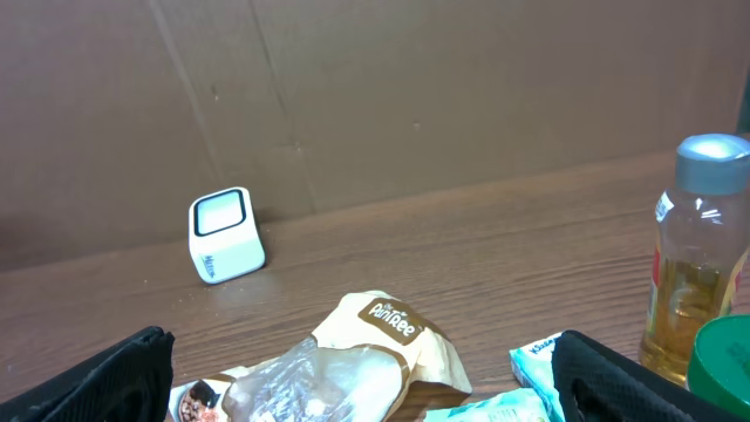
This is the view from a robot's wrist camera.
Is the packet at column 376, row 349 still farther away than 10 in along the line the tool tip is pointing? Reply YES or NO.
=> NO
